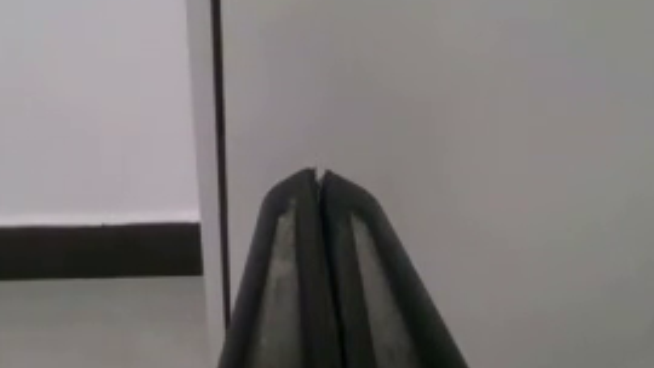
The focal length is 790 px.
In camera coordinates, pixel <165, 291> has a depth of 814 millimetres.
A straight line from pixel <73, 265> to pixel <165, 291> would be 99 millimetres long.
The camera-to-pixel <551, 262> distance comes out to 438 millimetres.
